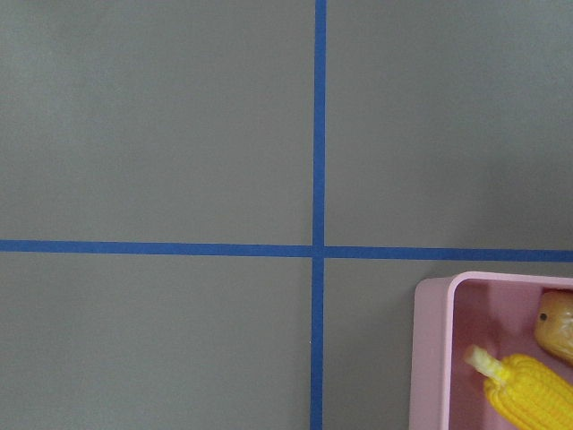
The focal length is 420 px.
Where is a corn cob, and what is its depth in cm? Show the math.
Pixel: (524, 390)
Edges: (500, 413), (540, 362)
Span in the image = √((540 - 500)² + (413 - 362)²) = 65 px
True span ≈ 4.8 cm
Distance = focal length · true span / span in the image = 420 · 4.8 / 65 = 31.0 cm
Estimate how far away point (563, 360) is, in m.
0.34
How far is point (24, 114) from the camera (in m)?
0.37
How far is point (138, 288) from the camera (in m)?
0.35
